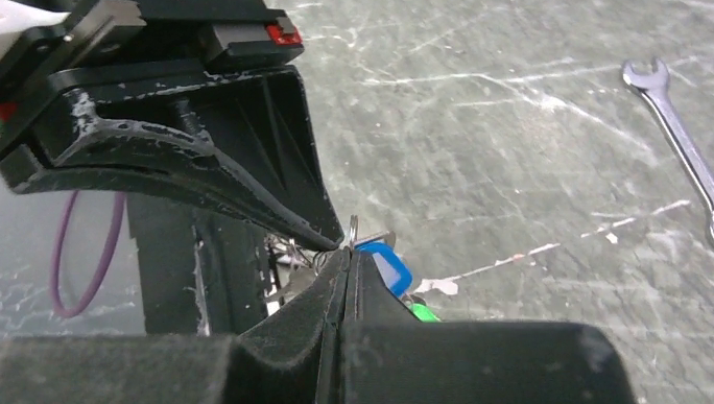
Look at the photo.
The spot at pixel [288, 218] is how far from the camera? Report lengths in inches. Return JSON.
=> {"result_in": 7.2}
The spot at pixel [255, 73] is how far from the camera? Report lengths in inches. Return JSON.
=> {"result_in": 6.7}
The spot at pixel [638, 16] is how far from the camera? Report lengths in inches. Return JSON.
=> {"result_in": 15.1}
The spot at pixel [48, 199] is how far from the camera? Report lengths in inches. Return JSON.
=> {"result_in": 17.8}
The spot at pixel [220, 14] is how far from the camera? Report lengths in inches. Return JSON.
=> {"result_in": 5.8}
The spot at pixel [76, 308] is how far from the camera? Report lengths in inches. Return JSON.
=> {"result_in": 15.9}
